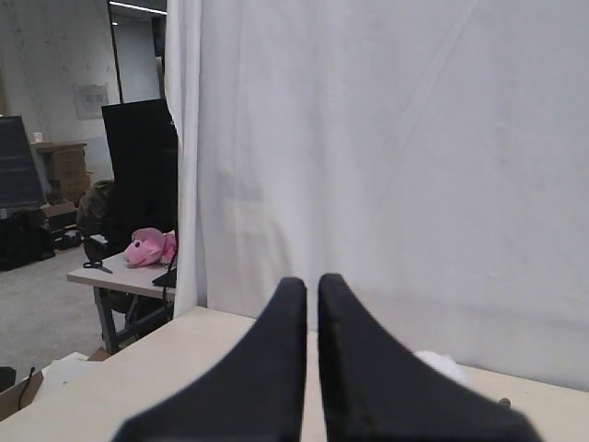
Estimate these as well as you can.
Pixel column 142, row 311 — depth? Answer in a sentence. The image puts pixel column 142, row 311 at a depth of 1.58 m.
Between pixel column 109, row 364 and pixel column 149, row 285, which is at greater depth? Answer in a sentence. Measured from the camera, the farther of pixel column 109, row 364 and pixel column 149, row 285 is pixel column 149, row 285.
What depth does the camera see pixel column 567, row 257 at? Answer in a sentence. The camera sees pixel column 567, row 257 at a depth of 0.73 m.
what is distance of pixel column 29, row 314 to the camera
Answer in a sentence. The distance from the camera to pixel column 29, row 314 is 3.03 m.
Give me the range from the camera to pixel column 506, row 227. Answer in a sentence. In camera coordinates, pixel column 506, row 227 has a depth of 0.77 m.
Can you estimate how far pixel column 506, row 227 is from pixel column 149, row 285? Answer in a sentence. The distance from pixel column 149, row 285 to pixel column 506, row 227 is 1.00 m.
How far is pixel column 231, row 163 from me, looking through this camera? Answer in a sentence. The distance between the lens and pixel column 231, row 163 is 0.99 m.
